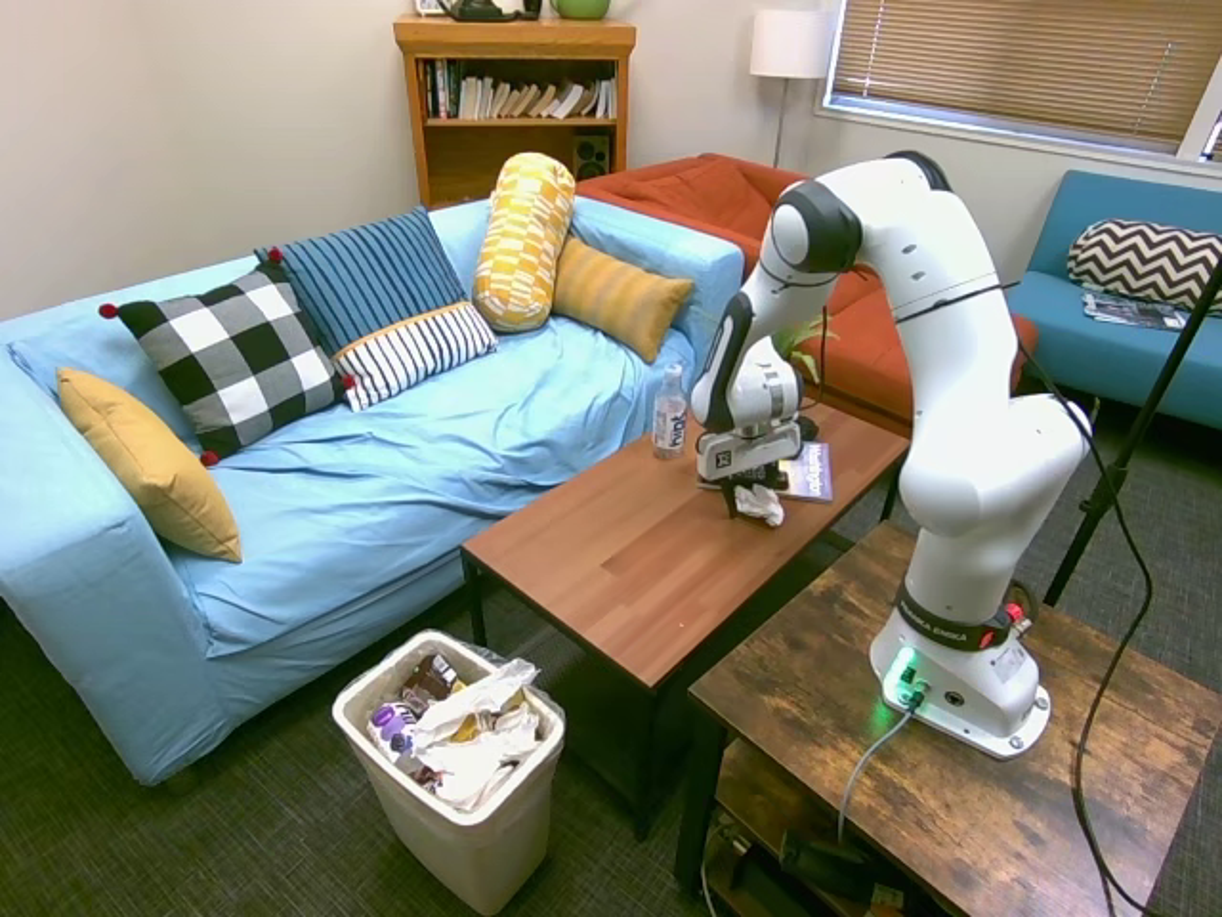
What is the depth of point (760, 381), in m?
1.188
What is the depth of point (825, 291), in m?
1.017
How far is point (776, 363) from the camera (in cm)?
121.2
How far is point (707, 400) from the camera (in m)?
1.180
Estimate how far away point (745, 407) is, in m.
1.176
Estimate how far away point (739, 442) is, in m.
1.341
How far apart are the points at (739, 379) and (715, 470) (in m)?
0.255
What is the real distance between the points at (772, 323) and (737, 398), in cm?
14.7
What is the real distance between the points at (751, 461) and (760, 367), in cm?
21.6
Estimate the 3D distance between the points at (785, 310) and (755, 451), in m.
0.376
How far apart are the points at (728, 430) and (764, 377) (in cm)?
10.2
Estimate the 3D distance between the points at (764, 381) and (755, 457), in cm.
21.5
